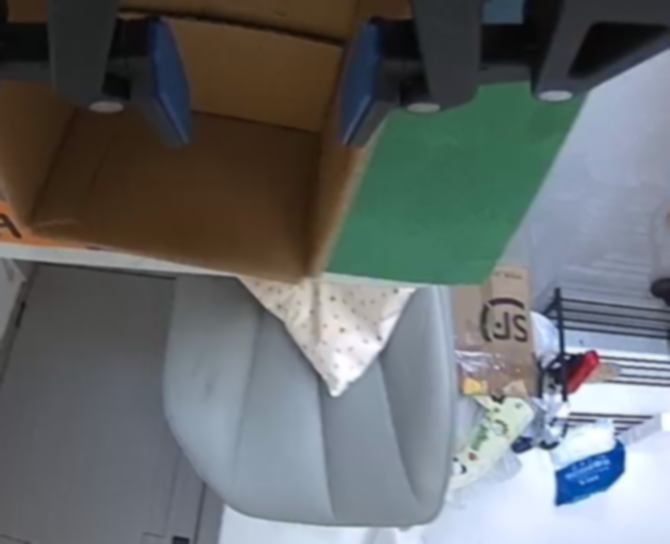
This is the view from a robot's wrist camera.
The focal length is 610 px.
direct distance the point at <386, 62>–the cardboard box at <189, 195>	22.9 cm
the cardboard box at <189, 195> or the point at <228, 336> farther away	The point at <228, 336>
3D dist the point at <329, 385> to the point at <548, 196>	100.9 cm
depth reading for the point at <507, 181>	38.9 cm
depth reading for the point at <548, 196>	158.0 cm
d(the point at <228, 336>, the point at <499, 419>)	94.6 cm
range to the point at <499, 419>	159.6 cm
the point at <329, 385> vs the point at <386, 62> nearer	The point at <386, 62>
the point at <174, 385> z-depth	91.5 cm
